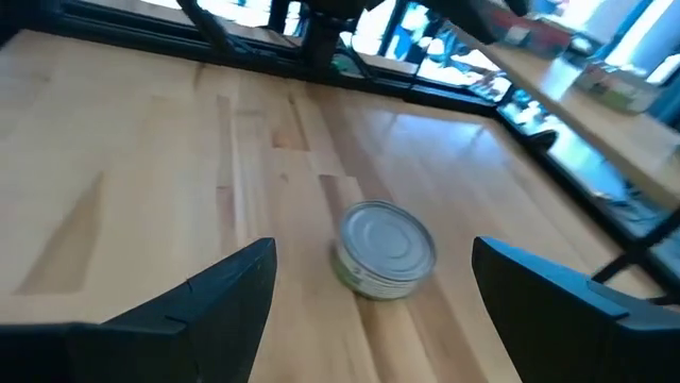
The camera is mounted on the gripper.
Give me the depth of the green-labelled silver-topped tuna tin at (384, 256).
Approximately 27.1 cm.
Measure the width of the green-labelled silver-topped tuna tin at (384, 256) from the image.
Something like 7.9 cm.
